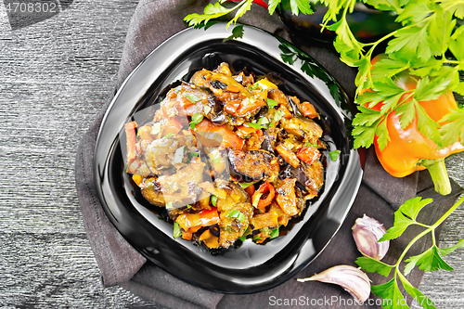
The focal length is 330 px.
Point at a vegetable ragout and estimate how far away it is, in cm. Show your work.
Location: (227, 158)
Opposite edges: (127, 158), (320, 156)
Size in the image = sqrt((320 - 127)**2 + (158 - 156)**2) = 193 px
Physical size ~ 12.2 cm
Depth = focal length * physical size / size in the image = 330 * 12.2 / 193 = 20.9 cm
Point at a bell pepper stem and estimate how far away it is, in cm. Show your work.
Location: (438, 174)
Opposite edges: (431, 160), (447, 193)
Size in the image = sqrt((447 - 431)**2 + (193 - 160)**2) = 37 px
Physical size ~ 2.7 cm
Depth = focal length * physical size / size in the image = 330 * 2.7 / 37 = 24.1 cm
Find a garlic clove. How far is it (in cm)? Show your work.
Location: (345, 280)
Opposite edges: (297, 279), (369, 287)
Size in the image = sqrt((369 - 297)**2 + (287 - 279)**2) = 72 px
Physical size ~ 5.7 cm
Depth = focal length * physical size / size in the image = 330 * 5.7 / 72 = 26.1 cm
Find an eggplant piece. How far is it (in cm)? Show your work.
Location: (230, 222)
Opposite edges: (227, 247), (238, 185)
Size in the image = sqrt((238 - 227)**2 + (247 - 185)**2) = 63 px
Physical size ~ 4.0 cm
Depth = focal length * physical size / size in the image = 330 * 4.0 / 63 = 21.0 cm
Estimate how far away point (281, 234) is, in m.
0.223
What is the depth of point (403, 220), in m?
0.211
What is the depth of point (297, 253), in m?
0.221
